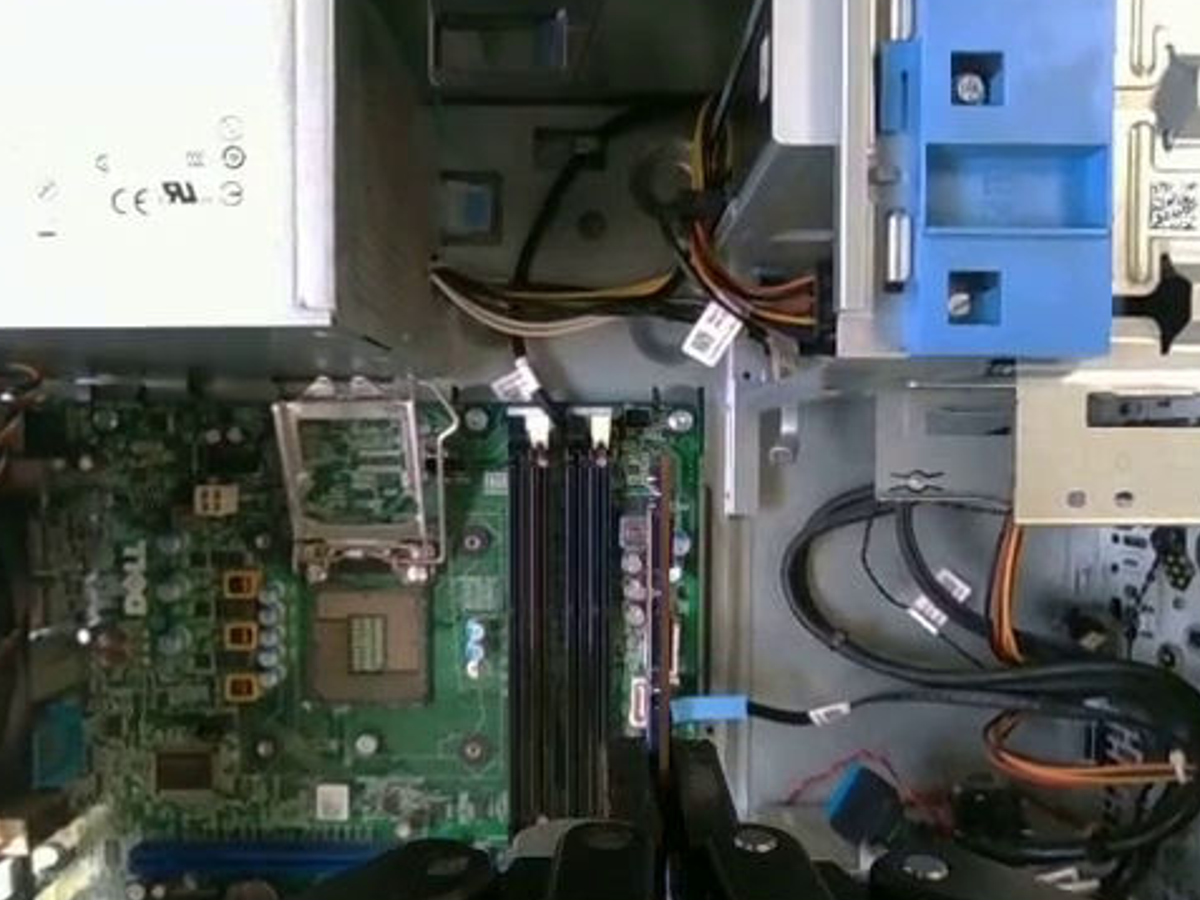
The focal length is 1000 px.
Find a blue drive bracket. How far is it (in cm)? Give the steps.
Location: (1000, 84)
Edge pixels: (880, 147), (1109, 151)
Apparent size = √((1109 - 880)² + (151 - 147)²) = 229 px
Real size ≈ 4.4 cm
Distance from the camera = focal length × real size / apparent size = 1000 × 4.4 / 229 = 19.2 cm
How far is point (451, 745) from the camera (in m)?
0.356
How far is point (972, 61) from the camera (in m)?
0.196
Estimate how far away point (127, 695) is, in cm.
35.5
